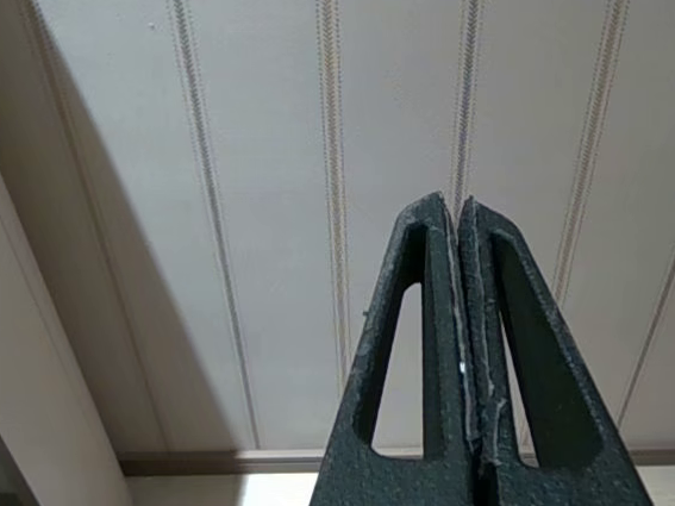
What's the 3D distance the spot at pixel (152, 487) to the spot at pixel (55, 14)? 0.674 m.
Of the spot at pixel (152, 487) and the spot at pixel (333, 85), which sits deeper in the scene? The spot at pixel (152, 487).
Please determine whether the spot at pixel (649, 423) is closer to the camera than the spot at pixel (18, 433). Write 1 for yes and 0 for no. 0
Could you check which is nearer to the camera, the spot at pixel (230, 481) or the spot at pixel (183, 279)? The spot at pixel (183, 279).
